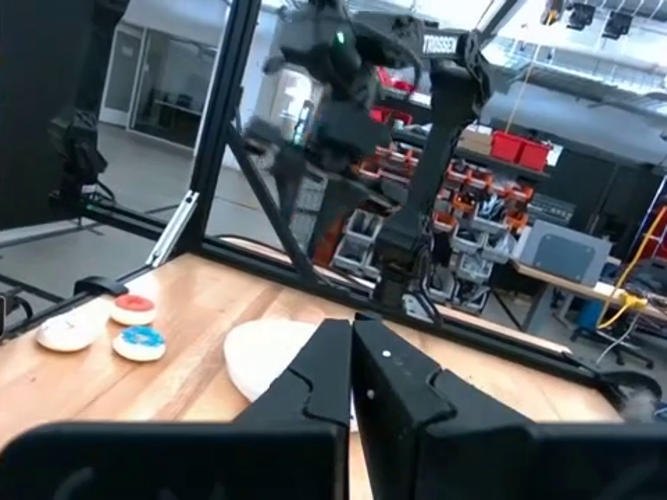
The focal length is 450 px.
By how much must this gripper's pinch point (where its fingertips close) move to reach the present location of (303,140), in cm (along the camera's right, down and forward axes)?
(-3.3, -12.6, 33.3)

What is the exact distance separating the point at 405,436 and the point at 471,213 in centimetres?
225.1

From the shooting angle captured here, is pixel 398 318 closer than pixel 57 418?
No

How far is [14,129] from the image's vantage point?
2.27 meters

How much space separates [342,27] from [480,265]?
76.20 inches

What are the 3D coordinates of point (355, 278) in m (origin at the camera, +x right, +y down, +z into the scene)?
(0.038, 0.053, 0.850)

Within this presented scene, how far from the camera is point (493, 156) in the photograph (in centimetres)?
216.3

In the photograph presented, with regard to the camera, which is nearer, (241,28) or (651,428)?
(651,428)

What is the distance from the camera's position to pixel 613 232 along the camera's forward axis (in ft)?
12.20

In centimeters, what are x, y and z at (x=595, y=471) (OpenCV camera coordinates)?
(2.0, 1.7, 3.6)

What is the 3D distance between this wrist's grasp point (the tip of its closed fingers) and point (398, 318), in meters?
0.65

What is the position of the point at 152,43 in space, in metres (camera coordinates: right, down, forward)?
(-1.816, -2.063, 4.370)

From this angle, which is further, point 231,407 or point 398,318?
point 398,318

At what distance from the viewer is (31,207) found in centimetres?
253.4

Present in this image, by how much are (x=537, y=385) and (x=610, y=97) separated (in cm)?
444.0

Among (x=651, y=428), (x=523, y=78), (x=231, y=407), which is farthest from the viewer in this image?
(x=523, y=78)

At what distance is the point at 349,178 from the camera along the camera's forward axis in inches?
17.99

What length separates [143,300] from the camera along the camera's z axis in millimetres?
507

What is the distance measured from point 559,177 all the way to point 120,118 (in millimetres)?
4144

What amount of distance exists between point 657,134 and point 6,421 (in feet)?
16.75

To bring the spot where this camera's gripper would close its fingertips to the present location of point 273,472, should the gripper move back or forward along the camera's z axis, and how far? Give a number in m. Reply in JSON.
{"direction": "back", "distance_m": 0.075}

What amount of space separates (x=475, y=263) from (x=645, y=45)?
121.63 inches

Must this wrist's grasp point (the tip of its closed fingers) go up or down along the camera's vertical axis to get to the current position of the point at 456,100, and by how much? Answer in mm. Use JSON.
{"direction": "up", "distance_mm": 241}

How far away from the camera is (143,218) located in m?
0.79

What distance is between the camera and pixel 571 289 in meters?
2.11

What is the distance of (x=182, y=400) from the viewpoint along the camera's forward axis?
0.39 meters

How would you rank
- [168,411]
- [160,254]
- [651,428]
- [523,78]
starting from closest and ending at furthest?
[651,428], [168,411], [160,254], [523,78]
